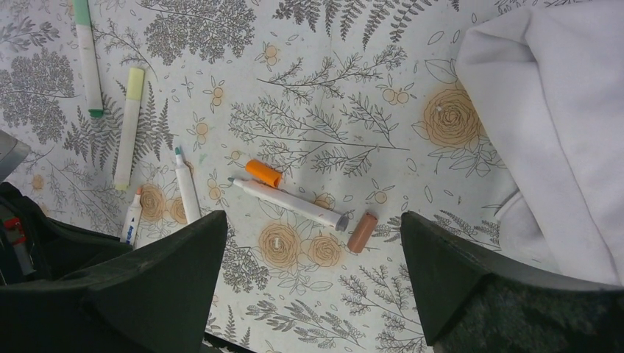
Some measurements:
**Question:** Which direction, left or right in the image, do you nudge the grey-tipped pen near (291,204) to move it nearer the green-tipped pen near (185,193)?
**Answer:** left

**Question:** In a swap of the brown cap near (362,232) and the green-ended pen near (88,59), is the brown cap near (362,232)'s trip across the image toward the left or right?
**Answer:** left

**Question:** To close the gap between the brown cap near (362,232) and the orange cap near (263,173) by moving only the orange cap near (263,173), which way should the arm slide it in the image, right or left?
**Answer:** right

**Question:** Which way should the gripper drift, left or right, to steer clear of the green-tipped pen near (185,193)?
**Answer:** right

**Question:** Which horizontal direction in the image must a gripper holding the grey-tipped pen near (291,204) go to deliver it to the yellowish-ended pen near (129,129), left or right?
**Answer:** left

**Question:** Which sideways direction, left or right, would bring the gripper nearer to the yellowish-ended pen near (129,129) as the camera sees it?
**Answer:** left

